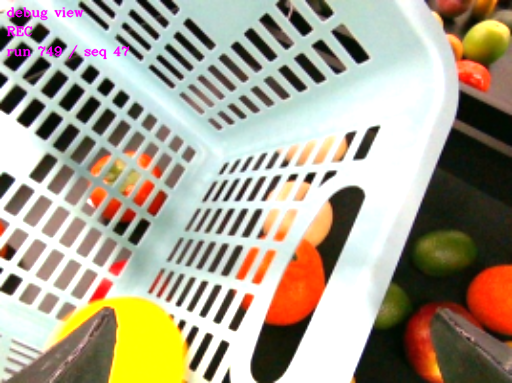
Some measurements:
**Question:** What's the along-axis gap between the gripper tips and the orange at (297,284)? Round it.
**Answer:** 23 cm

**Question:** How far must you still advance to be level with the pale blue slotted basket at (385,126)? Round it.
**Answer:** 14 cm

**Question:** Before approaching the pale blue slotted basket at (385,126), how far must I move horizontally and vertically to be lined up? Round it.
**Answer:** right 7 cm, up 2 cm

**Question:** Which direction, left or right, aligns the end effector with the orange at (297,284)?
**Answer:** right

